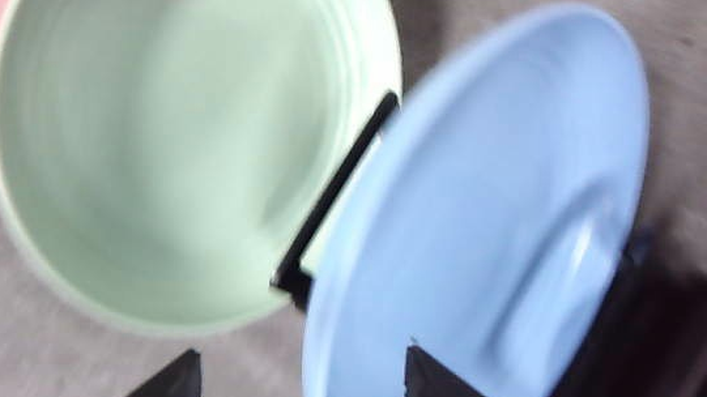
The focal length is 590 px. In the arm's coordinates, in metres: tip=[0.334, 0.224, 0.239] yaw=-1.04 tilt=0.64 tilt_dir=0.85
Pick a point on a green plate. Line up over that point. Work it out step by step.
Green plate: at (186, 111)
Spot straight below the gripper: (356, 368)
Error right in the image ≈ -0.080 m
Error up in the image ≈ 0.114 m
Image right, in the arm's axes = (cos(yaw), sin(yaw)) = (cos(-1.04), sin(-1.04)) = (0.506, -0.862)
Image up, in the arm's axes = (-sin(yaw), cos(yaw)) = (0.862, 0.506)
Move = error right × image right + error up × image up = -0.080 × (0.506, -0.862) + 0.114 × (0.862, 0.506) = (0.058, 0.127) m
New position = tip + move = (0.334, 0.224) + (0.058, 0.127) = (0.392, 0.351) m
Distance to move = √(0.058² + 0.127²) = 0.140 m
Lined up before the move (within 0.02 m)? 0.140 ≥ 0.02, so no
